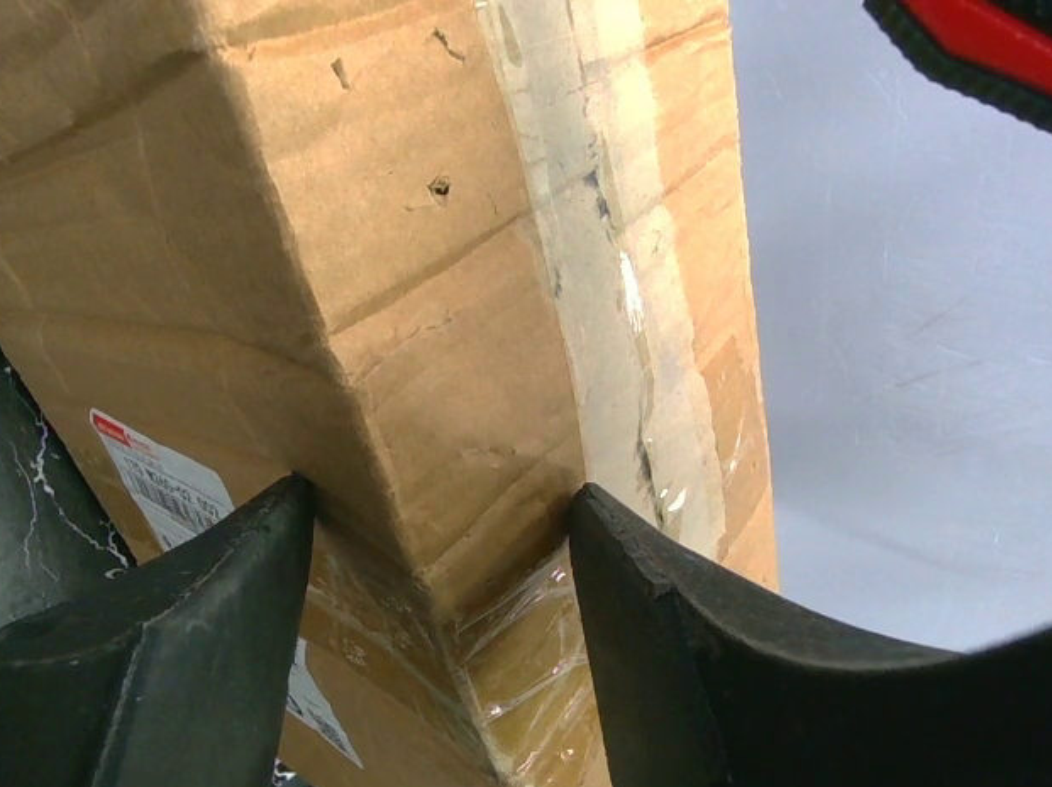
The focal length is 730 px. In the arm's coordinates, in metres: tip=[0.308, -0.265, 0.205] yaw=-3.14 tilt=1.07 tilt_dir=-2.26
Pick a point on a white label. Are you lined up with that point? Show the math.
White label: at (175, 486)
Spot straight below the gripper: (437, 500)
Gap right in the picture ≈ -0.017 m
Gap up in the picture ≈ -0.006 m
Picture right, in the arm's axes = (cos(yaw), sin(yaw)) = (cos(-3.14), sin(-3.14)) = (-1.000, -0.002)
Picture up, in the arm's axes = (-sin(yaw), cos(yaw)) = (0.002, -1.000)
Move = gap right * picture right + gap up * picture up = -0.017 * (-1.000, -0.002) + (-0.006) * (0.002, -1.000) = (0.017, 0.006) m
New position = tip + move = (0.308, -0.265) + (0.017, 0.006) = (0.325, -0.259) m
Length of the move = sqrt(0.017^2 + 0.006^2) = 0.018 m
Lined up (within 0.02 m)? 0.018 < 0.02, so yes
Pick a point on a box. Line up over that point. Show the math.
Box: at (339, 232)
Spot straight below the gripper: (437, 500)
Gap right in the picture ≈ -0.044 m
Gap up in the picture ≈ 0.049 m
Picture right, in the arm's axes = (cos(yaw), sin(yaw)) = (cos(-3.14), sin(-3.14)) = (-1.000, -0.002)
Picture up, in the arm's axes = (-sin(yaw), cos(yaw)) = (0.002, -1.000)
Move = gap right * picture right + gap up * picture up = -0.044 * (-1.000, -0.002) + 0.049 * (0.002, -1.000) = (0.044, -0.049) m
New position = tip + move = (0.308, -0.265) + (0.044, -0.049) = (0.352, -0.314) m
Length of the move = sqrt(0.044^2 + (-0.049)^2) = 0.066 m
Already lined up (within 0.02 m)? 0.066 >= 0.02, so no
